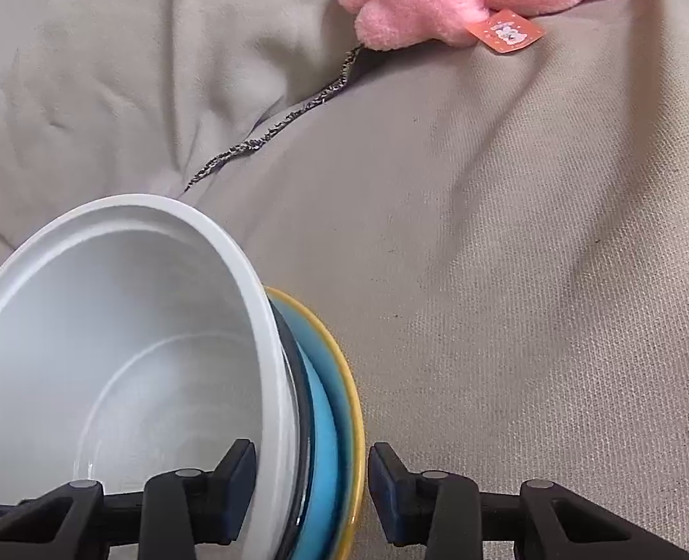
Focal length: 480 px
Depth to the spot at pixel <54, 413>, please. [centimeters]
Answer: About 14.2cm
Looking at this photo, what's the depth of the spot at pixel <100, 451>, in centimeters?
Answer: About 15.2cm
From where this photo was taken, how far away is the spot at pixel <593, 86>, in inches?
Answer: About 8.5in
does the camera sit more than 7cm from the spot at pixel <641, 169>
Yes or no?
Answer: Yes
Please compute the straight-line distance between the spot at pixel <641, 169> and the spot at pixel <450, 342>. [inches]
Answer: About 4.4in
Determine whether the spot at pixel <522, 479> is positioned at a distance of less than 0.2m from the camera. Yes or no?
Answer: Yes
